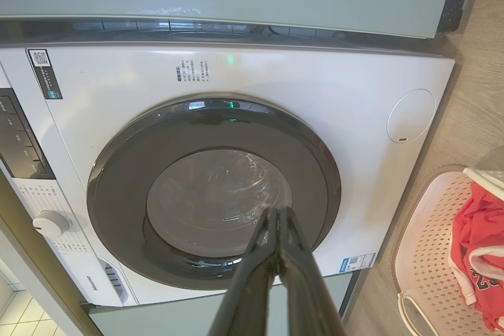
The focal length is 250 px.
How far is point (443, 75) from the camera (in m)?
0.462
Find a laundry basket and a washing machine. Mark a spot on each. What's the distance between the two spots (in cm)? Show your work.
Laundry basket: at (424, 278), depth ~ 48.2 cm
Washing machine: at (157, 136), depth ~ 39.9 cm
Gap in the image plane ~ 55.2 cm
Depth gap = 48.2 - 39.9 = 8.3 cm
Straight-line distance = sqrt(gap in the image plane**2 + depth gap**2) = sqrt(55.2**2 + 8.3**2) = 55.8 cm
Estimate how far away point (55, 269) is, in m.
0.562
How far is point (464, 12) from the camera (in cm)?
42.7
